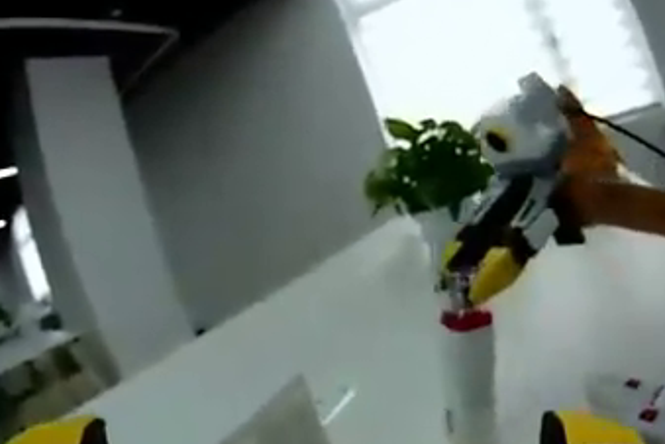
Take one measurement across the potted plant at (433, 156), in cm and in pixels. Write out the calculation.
Physical size ≈ 29.8 cm
Edge pixels: (396, 212), (457, 122)
Apparent size = sqrt((457 - 396)^2 + (212 - 122)^2) = 109 px
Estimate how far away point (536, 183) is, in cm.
32.8
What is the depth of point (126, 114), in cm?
390.5
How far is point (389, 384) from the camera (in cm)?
51.5
